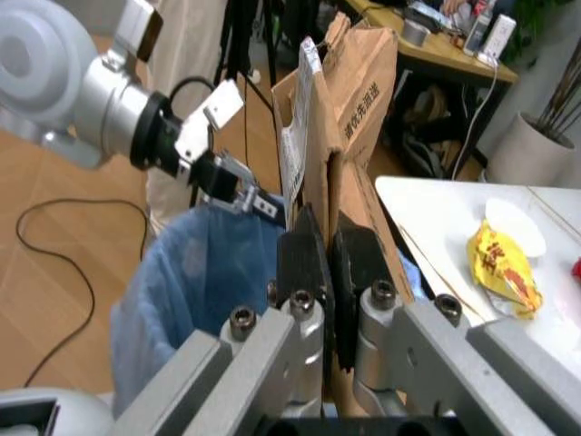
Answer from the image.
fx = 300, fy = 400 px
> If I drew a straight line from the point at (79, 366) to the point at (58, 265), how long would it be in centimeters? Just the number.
31.1
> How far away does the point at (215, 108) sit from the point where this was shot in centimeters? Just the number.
33.9
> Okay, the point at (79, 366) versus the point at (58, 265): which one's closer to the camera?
point at (79, 366)
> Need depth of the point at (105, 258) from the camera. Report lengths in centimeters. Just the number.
106.8
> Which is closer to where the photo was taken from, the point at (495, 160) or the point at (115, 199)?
point at (115, 199)
